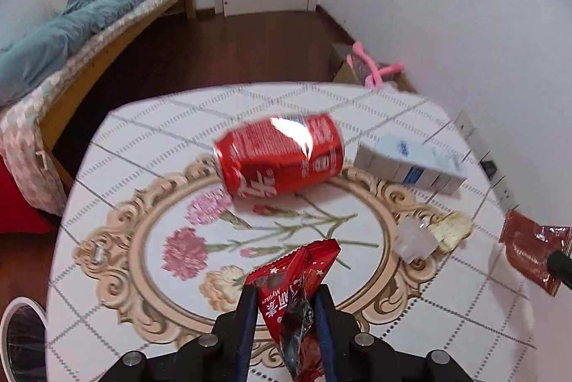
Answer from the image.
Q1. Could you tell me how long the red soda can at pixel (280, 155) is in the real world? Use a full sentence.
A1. A ruler laid along the red soda can at pixel (280, 155) would read about 10.5 centimetres.

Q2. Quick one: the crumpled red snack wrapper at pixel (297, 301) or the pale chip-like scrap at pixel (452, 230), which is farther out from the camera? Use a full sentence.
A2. Of the pale chip-like scrap at pixel (452, 230) and the crumpled red snack wrapper at pixel (297, 301), the one sitting further away is the pale chip-like scrap.

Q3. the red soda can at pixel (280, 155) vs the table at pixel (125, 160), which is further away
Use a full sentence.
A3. Between the red soda can at pixel (280, 155) and the table at pixel (125, 160), the more distant from the lens is the table.

